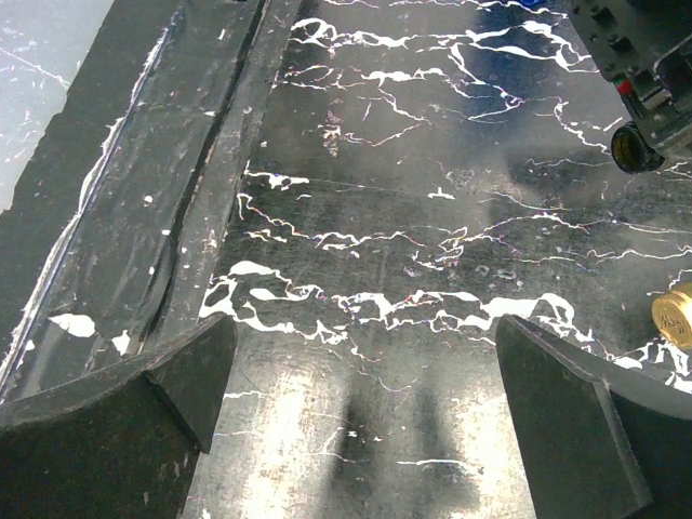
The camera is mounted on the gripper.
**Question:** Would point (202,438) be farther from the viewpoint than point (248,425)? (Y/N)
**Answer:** N

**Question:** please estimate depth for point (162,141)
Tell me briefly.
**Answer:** Close to 0.341 m.

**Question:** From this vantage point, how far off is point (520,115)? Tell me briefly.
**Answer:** Around 0.314 m.

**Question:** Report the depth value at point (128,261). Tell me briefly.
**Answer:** Somewhere near 0.307 m.

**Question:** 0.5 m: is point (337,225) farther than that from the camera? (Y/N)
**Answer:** N

